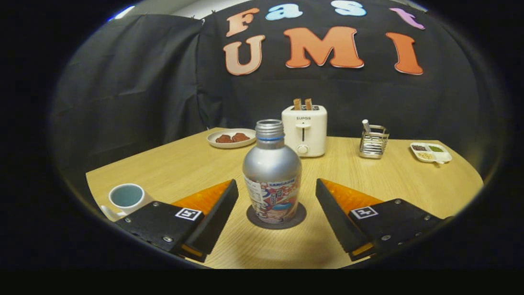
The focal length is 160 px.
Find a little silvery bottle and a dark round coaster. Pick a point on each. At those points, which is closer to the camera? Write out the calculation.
Little silvery bottle: at (271, 164), depth ~ 15.9 cm
Dark round coaster: at (298, 217), depth ~ 21.4 cm
Compare the depths: 15.9 < 21.4
Closer to the camera: little silvery bottle
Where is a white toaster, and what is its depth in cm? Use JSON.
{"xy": [305, 123], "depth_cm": 43.8}
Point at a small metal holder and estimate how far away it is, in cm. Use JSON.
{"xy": [375, 133], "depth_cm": 36.8}
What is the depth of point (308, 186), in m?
0.31
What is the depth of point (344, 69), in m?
0.61
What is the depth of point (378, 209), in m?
0.07
